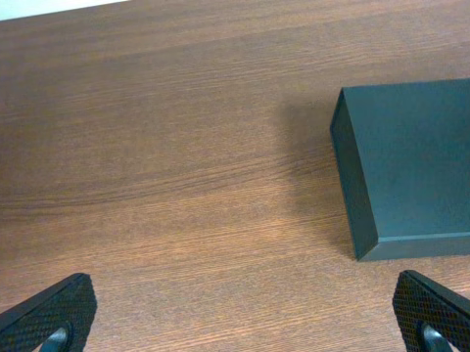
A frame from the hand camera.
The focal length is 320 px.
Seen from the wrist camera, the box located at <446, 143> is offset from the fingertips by 8 inches right.
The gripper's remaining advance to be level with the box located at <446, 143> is 9 inches.
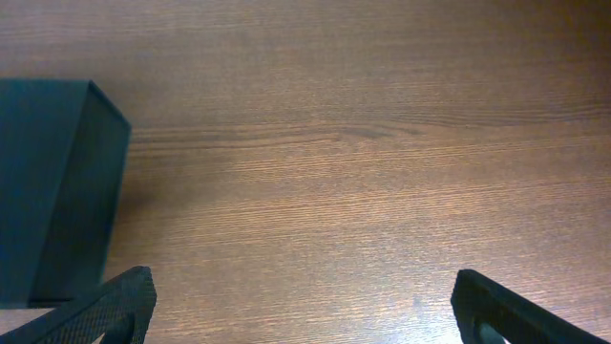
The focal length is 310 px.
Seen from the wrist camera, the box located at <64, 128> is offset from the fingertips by 8 inches left.
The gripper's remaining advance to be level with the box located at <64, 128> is 7 inches.
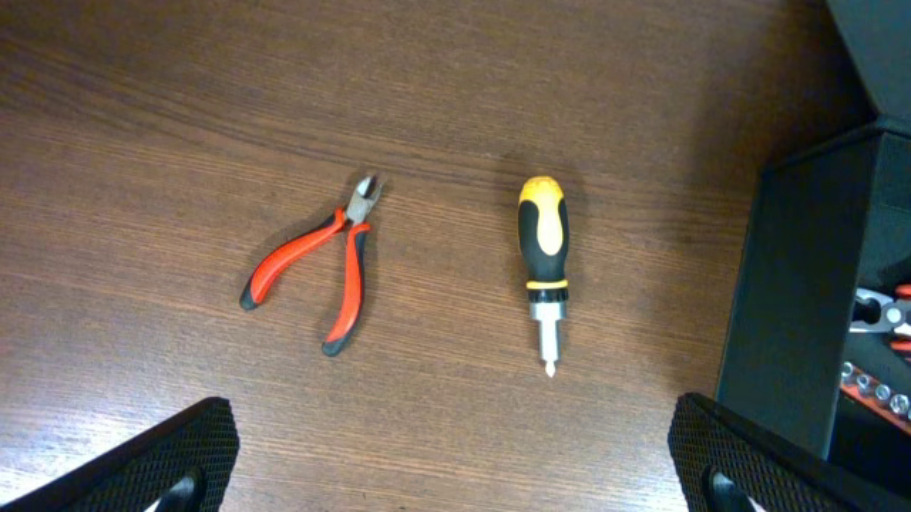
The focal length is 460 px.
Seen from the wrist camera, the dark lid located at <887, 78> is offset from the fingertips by 9 inches right.
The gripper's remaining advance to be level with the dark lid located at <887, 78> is 7 inches.
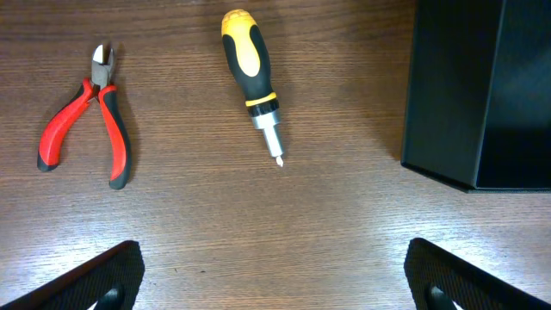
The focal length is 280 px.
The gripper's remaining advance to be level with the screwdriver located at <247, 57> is 5 inches.
